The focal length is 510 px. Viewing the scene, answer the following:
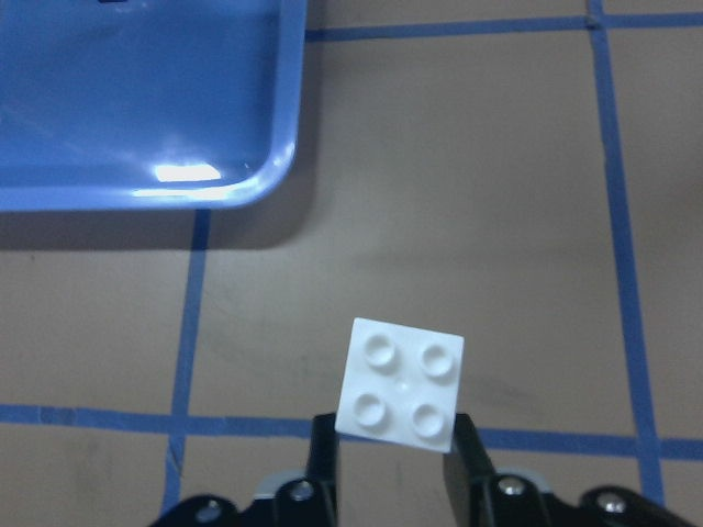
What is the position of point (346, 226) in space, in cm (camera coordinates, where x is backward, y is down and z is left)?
(-29.7, -2.1, 0.4)

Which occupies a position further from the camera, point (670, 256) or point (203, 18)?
point (203, 18)

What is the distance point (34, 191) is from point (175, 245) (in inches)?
3.34

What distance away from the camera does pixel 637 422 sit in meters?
0.248

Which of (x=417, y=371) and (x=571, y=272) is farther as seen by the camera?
(x=571, y=272)

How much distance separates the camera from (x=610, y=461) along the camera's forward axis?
0.805ft

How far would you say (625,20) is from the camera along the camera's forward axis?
1.016 ft

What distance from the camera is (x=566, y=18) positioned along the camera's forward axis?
0.316 m

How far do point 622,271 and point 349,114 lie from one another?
0.590 ft

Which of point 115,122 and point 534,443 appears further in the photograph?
point 115,122

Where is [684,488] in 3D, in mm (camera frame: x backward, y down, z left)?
(-238, 106, -155)

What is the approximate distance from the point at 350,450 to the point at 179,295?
13.2 centimetres

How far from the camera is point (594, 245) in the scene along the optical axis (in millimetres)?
275

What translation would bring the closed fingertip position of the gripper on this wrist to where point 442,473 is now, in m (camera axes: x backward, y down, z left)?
(-0.094, 0.047, -0.032)

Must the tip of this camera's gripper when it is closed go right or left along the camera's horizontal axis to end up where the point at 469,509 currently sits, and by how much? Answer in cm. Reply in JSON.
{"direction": "right", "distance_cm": 1.8}

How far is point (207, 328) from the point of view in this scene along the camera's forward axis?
0.291 m

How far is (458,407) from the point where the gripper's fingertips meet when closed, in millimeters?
111

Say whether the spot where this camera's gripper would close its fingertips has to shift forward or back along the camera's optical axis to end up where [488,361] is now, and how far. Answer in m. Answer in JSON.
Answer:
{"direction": "forward", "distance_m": 0.105}

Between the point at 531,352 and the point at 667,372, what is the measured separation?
6.5 centimetres

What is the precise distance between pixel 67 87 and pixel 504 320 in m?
0.326

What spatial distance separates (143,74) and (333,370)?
239 mm

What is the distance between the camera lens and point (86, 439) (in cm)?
28.2

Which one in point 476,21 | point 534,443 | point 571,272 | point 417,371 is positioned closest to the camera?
point 417,371

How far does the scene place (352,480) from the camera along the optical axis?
0.259 m

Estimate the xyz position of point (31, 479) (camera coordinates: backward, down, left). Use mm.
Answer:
(-280, 119, 178)

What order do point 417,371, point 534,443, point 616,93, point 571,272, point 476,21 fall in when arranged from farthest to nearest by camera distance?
1. point 476,21
2. point 616,93
3. point 571,272
4. point 534,443
5. point 417,371

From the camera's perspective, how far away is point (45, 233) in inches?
12.69
